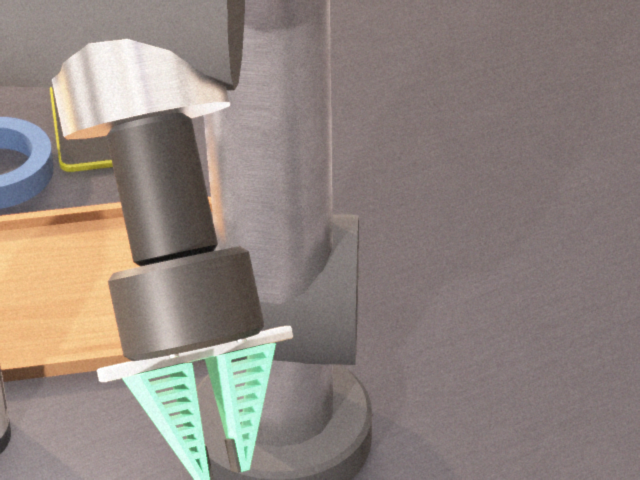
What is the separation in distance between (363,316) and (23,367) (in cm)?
27.9

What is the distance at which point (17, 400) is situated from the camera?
1381mm

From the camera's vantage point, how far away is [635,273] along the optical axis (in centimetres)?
149.6

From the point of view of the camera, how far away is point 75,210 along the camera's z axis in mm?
1545

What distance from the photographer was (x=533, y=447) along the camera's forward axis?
4.391ft

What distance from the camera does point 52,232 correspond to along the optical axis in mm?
1539

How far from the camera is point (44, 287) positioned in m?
1.482

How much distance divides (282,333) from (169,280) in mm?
73

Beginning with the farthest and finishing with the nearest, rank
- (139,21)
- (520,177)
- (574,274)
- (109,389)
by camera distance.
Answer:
(520,177)
(574,274)
(109,389)
(139,21)

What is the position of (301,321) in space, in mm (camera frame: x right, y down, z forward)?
(-13, 55, 1201)

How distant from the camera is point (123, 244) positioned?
152.5 centimetres

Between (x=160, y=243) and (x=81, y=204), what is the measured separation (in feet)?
2.509

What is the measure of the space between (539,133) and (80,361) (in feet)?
1.671

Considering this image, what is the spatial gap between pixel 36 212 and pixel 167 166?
742 mm

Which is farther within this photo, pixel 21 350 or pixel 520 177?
pixel 520 177

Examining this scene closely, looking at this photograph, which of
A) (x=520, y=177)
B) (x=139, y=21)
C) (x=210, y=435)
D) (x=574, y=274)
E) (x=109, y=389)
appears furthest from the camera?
(x=520, y=177)

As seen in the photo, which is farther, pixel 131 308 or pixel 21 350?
pixel 21 350

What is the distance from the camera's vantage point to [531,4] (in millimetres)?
1831

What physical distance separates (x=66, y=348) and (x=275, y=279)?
30.8 centimetres

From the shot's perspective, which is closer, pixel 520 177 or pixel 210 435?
pixel 210 435

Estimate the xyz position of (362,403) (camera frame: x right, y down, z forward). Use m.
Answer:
(0.032, 0.123, 1.327)

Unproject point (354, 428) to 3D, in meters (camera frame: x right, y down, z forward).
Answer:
(0.025, 0.139, 1.306)

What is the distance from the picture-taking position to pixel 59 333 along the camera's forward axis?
4.714 feet
